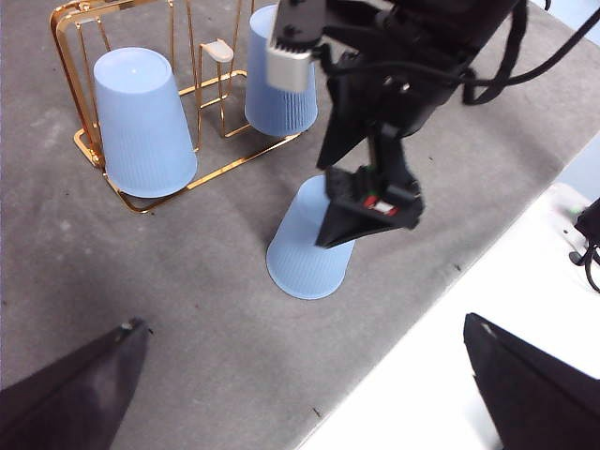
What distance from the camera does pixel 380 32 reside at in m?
0.237

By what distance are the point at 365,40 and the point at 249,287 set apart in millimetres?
253

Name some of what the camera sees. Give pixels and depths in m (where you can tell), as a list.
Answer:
- cupholder [66, 56]
- cup [306, 258]: 0.378 m

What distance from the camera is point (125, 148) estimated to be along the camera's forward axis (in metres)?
0.347

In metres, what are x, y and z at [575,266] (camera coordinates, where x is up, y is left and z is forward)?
(-0.049, -0.318, 0.507)

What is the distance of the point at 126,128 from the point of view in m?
0.333

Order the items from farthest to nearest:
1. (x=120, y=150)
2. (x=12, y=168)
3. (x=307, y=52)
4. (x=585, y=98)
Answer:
(x=585, y=98) → (x=12, y=168) → (x=120, y=150) → (x=307, y=52)

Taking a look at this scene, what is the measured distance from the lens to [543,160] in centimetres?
60.0

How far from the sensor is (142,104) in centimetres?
32.1

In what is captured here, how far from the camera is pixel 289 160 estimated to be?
50.9 centimetres

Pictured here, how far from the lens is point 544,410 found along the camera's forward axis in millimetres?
86

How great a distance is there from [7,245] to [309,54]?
0.328 m

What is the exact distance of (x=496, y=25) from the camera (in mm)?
219

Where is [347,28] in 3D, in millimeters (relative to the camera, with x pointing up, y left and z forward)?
(111, -23, 242)

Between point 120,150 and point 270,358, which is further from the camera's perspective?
point 270,358

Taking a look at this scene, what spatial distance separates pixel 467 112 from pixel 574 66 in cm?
29.5

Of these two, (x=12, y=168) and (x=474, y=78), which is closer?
(x=474, y=78)

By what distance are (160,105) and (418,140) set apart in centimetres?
35.9
